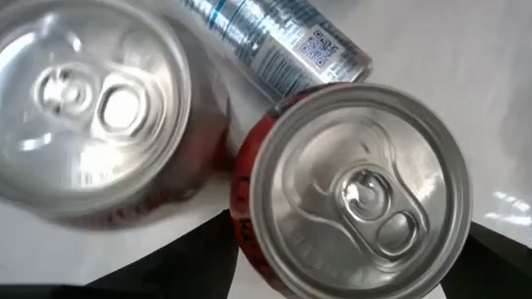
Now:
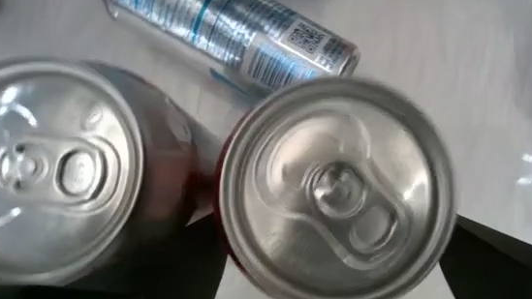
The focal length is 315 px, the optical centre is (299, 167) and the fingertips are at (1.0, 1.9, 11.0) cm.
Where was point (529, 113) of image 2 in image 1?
[515, 152]
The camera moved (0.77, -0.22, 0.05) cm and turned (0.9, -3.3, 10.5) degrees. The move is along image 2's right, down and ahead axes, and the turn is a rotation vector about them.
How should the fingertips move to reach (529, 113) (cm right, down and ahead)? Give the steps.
Match in image 1: (515, 152)
Lens distortion: small
Without the rotation = (515, 152) rotated by (-0.9, 3.3, -10.5) degrees = (536, 114)
Parallax in x = 536 − 529 = 7 px, too small to triangulate
Depth ≈ 20.0 cm
Right of the camera ≈ 14.8 cm
Down from the camera ≈ -3.5 cm
Offset = (right, down, depth) − fingertips = (14.8, -3.5, 20.0) − (1.0, 1.9, 11.0) = (13.8, -5.4, 9.0) cm
Between the fingers? no
